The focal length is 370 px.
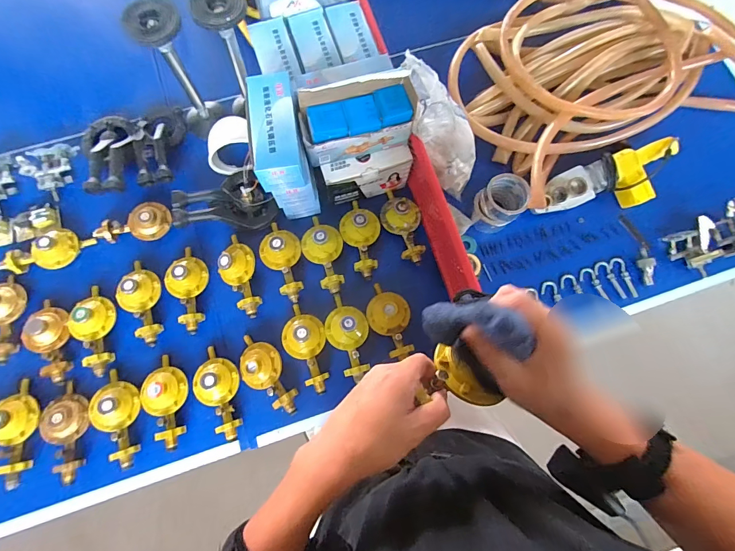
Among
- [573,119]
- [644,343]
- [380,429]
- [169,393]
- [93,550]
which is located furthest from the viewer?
[644,343]

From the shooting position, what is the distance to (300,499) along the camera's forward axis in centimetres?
30.7

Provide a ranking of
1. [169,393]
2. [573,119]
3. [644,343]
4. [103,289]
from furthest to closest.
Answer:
[644,343]
[573,119]
[103,289]
[169,393]

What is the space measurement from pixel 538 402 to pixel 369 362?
406 millimetres

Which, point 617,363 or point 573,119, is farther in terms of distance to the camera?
point 617,363

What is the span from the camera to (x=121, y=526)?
140.3 centimetres

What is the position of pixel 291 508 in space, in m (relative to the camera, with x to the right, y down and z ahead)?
(-0.063, 0.191, 0.306)

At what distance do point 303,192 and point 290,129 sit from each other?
116 millimetres

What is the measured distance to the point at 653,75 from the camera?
2.946 feet

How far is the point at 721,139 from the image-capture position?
860mm

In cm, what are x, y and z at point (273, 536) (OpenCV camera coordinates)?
(-7.6, 21.1, 30.3)

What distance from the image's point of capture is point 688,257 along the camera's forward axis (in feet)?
2.689

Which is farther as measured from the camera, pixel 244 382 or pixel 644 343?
pixel 644 343

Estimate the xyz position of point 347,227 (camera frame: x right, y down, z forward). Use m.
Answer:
(-0.042, -0.101, 0.769)

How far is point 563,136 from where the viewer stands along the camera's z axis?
86.5cm

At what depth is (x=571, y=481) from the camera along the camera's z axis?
37.3 cm

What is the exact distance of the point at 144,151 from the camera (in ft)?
2.547

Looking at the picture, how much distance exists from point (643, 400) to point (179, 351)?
7.299 ft

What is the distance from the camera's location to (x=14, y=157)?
78.9 cm

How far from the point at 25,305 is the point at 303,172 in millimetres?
630

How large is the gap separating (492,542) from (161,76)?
108.8 cm

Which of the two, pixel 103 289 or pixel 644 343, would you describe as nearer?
pixel 103 289

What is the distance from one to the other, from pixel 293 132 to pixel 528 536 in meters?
0.595
